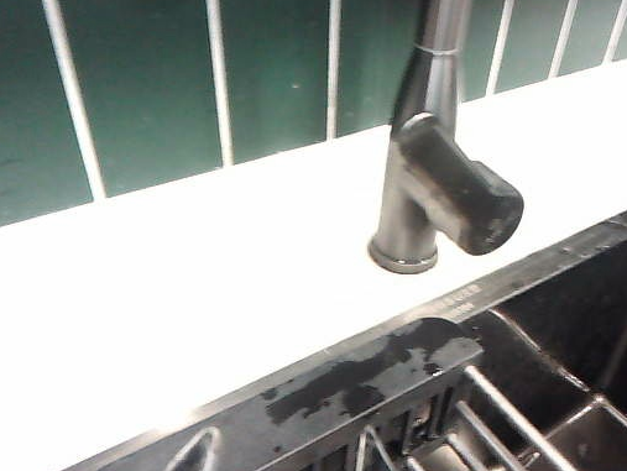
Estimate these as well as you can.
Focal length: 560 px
Between the point at 586,267 and the point at 126,166, the lens is nearest to the point at 126,166.
Along the camera's viewing axis, the point at 14,246 is 31.0 cm out.
Taking the point at 424,283 as the reference, the point at 524,375 is farther away by 5.5 cm.
Seen from the camera, the point at 158,359 lies at a depth of 31.0 cm.
The range from the camera to the point at 81,244 is 32.7 cm.
The segment joining the point at 126,166 and the point at 81,244 has a length of 5.1 cm.
The actual distance between the point at 424,283 and the point at 524,375 is close to 12.5 cm.
